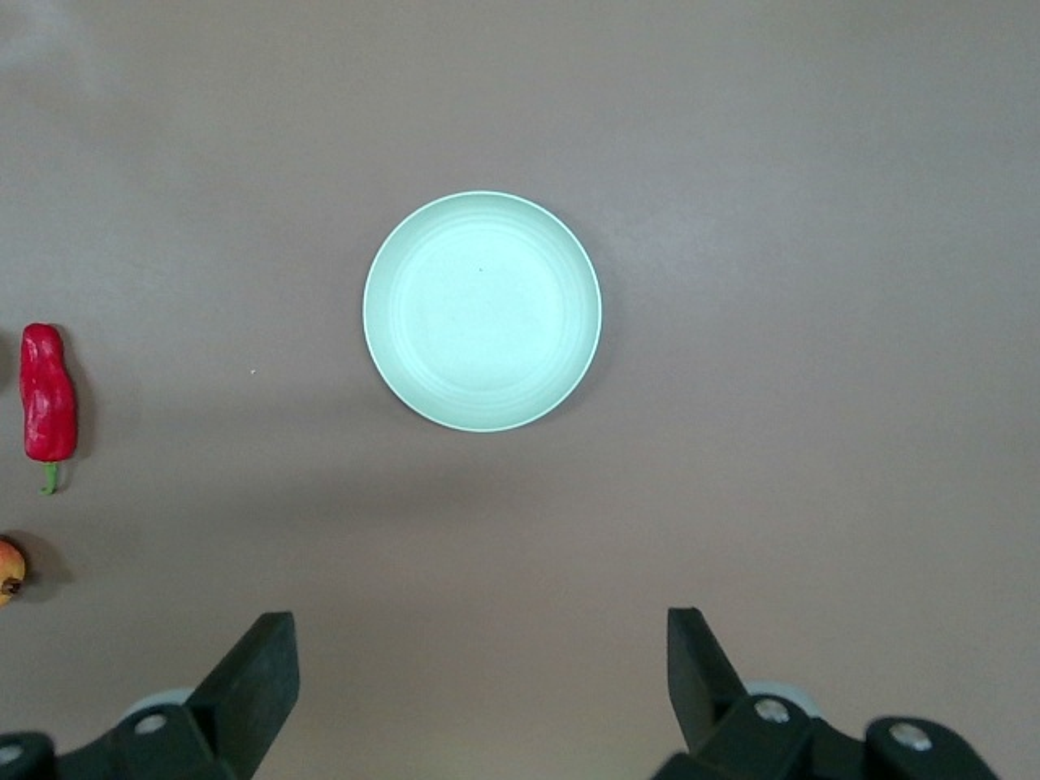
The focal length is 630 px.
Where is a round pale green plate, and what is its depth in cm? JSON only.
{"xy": [481, 291], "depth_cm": 60.9}
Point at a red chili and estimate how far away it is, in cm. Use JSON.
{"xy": [49, 397], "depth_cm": 60.7}
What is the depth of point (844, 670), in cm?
65.8
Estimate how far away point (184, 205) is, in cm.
60.9
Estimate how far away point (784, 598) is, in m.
0.65
